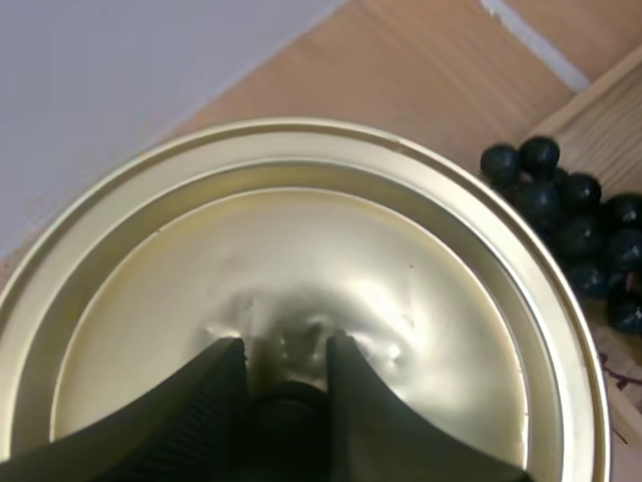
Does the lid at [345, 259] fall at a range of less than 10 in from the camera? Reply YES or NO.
YES
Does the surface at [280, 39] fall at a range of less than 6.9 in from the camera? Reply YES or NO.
NO
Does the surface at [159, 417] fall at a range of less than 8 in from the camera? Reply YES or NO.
YES
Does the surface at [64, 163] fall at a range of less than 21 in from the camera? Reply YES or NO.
YES
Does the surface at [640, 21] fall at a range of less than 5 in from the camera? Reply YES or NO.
NO
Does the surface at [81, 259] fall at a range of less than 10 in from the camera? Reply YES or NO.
YES
